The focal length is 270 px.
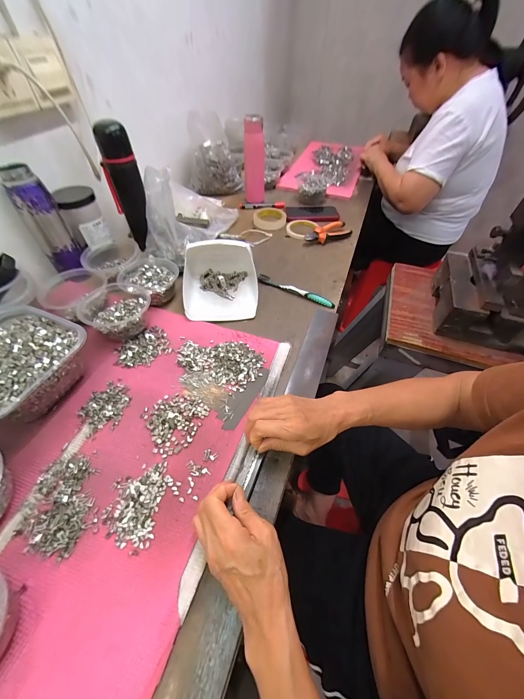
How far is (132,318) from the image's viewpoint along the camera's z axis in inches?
18.24

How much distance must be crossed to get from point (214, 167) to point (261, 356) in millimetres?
695

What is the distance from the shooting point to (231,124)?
38.49 inches

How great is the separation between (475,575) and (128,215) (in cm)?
82.0

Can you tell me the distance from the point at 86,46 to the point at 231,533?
1078mm

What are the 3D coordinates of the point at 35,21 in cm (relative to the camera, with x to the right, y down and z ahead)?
(-38.4, -55.7, 45.4)

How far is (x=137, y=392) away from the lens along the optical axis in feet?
1.409

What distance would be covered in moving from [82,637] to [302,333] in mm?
485

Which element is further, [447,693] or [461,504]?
[461,504]

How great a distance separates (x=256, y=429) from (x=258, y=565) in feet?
0.421

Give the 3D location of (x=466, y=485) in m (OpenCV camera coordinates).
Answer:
(0.211, 0.140, 0.274)

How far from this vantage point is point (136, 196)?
61.9 centimetres

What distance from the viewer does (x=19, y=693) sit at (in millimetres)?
240

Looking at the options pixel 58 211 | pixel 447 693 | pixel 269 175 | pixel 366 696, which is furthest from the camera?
pixel 269 175

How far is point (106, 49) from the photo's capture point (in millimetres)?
680

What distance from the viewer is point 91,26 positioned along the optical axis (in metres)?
0.626

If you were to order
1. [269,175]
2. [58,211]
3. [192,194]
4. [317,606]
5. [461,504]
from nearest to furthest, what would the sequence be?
[461,504] < [317,606] < [58,211] < [192,194] < [269,175]

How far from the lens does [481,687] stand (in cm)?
18.2

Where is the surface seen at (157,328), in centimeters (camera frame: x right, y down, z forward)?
(-20.0, -4.1, 51.0)

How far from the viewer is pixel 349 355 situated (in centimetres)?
108.5

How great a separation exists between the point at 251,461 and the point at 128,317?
32.1 cm

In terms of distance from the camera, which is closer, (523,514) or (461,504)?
(523,514)

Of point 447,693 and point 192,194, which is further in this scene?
point 192,194
